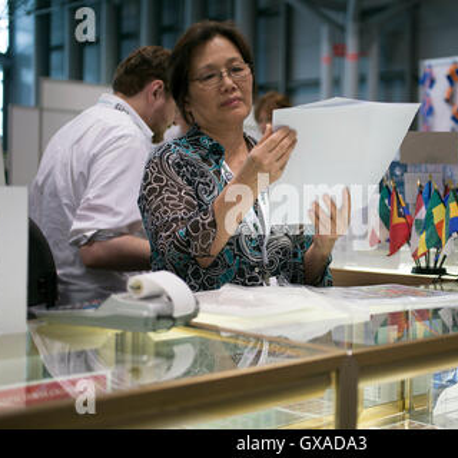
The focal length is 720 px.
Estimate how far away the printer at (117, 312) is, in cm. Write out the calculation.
Edge pixels: (38, 320), (191, 290)
True size ≈ 24.1 cm
Size in the image = sqrt((191 - 38)^2 + (320 - 290)^2) = 156 px
Depth = focal length * true size / size in the image = 720 * 24.1 / 156 = 111.2 cm
